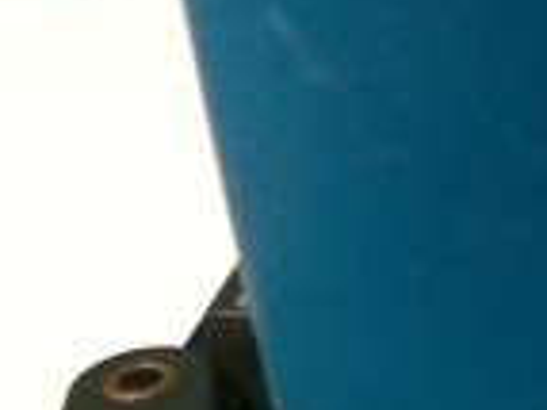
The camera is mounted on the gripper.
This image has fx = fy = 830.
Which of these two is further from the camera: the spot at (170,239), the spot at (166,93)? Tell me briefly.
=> The spot at (166,93), by depth.
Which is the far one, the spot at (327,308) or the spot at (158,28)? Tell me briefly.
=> The spot at (158,28) is deeper.
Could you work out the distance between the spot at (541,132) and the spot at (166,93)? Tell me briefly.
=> Around 22.8 cm, point to point.
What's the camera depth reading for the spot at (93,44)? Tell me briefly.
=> That's 28.8 cm.
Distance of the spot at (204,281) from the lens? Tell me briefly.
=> 19.7 cm.
